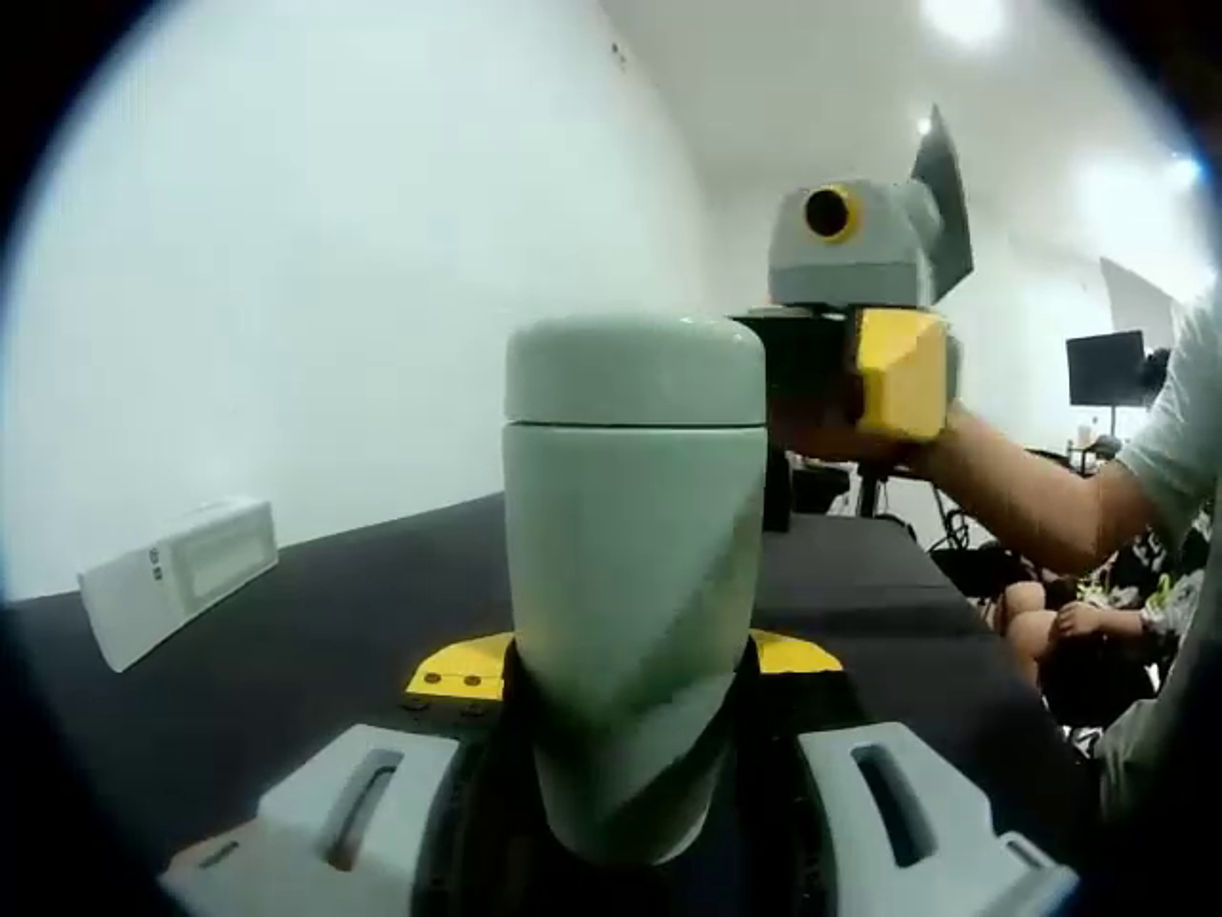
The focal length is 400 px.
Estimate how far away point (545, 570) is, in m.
0.075
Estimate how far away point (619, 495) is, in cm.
6.8
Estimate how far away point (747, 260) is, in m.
2.137
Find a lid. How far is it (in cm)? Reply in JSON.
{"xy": [592, 371], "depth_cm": 6.6}
